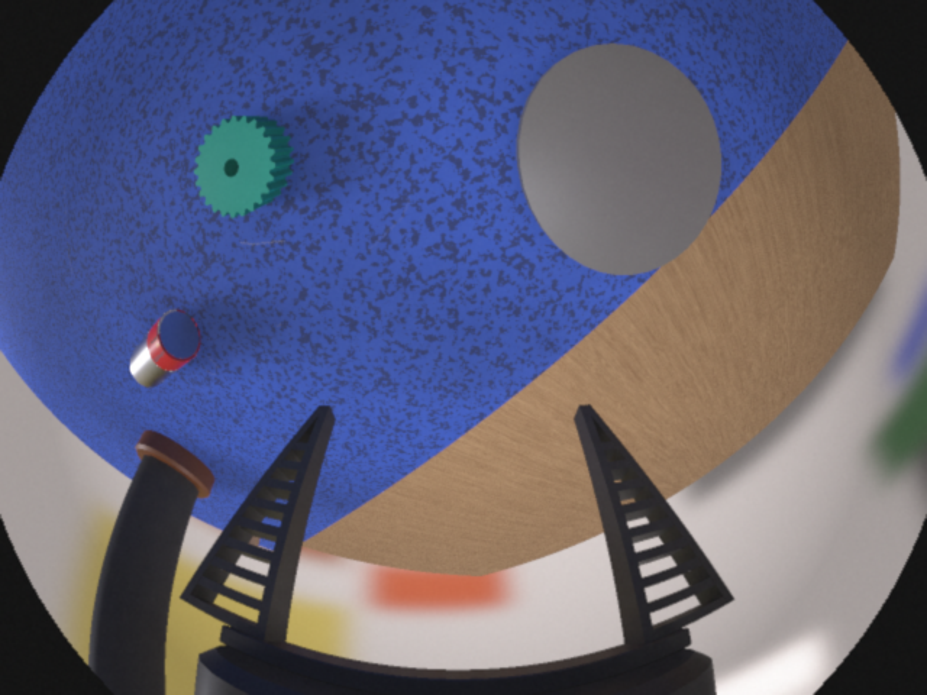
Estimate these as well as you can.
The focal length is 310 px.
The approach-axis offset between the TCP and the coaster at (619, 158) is 0.029 m.
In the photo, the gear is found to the left of the gripper.
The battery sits 0.132 m from the gripper's fingertips.
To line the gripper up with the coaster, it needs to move 0.057 m right.
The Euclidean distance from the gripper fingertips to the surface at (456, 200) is 0.078 m.
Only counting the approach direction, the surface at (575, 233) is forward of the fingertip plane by 0.028 m.
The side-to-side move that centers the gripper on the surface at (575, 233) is 0.044 m right.
